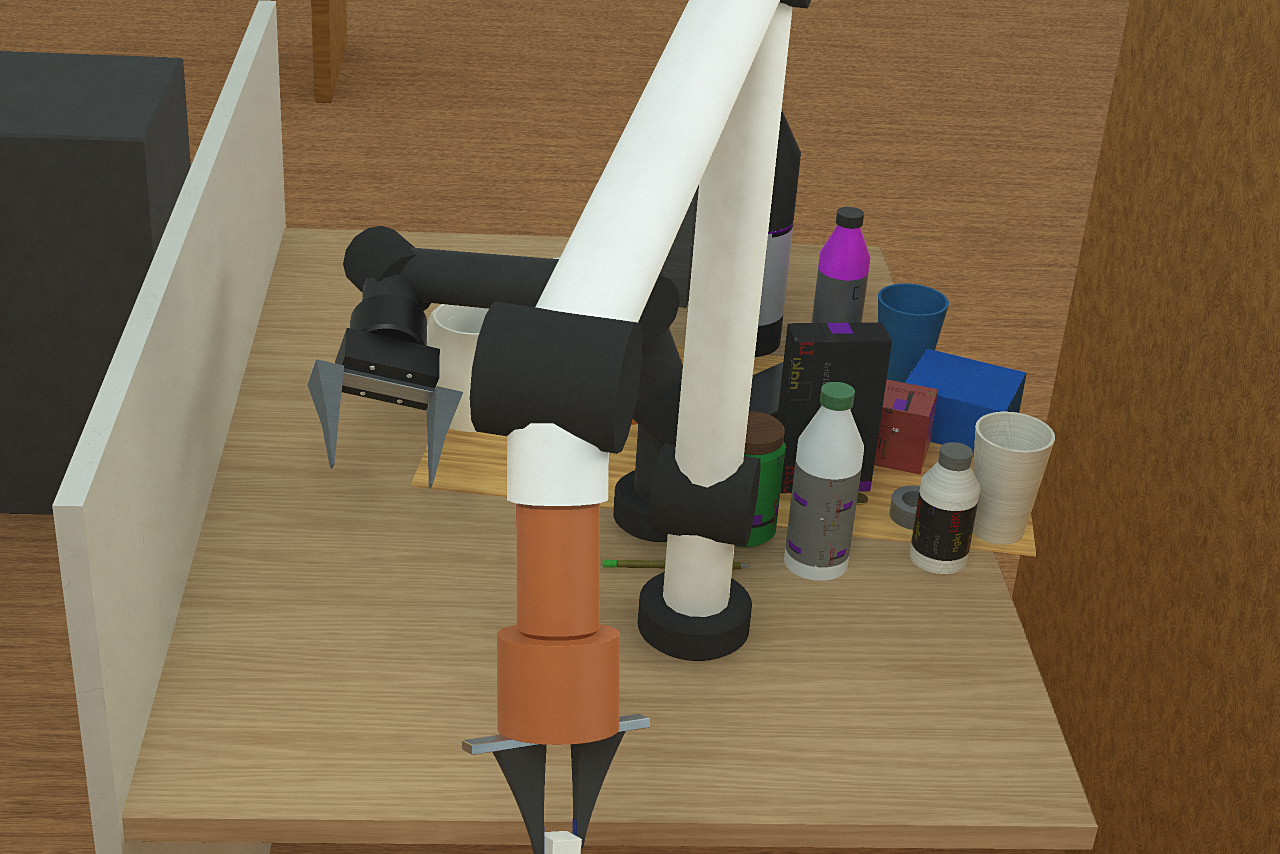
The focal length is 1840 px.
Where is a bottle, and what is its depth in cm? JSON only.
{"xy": [842, 271], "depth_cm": 203.4}
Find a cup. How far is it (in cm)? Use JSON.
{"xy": [910, 324], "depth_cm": 199.5}
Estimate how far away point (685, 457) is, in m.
1.53
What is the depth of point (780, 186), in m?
1.98
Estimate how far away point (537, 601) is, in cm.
104.1
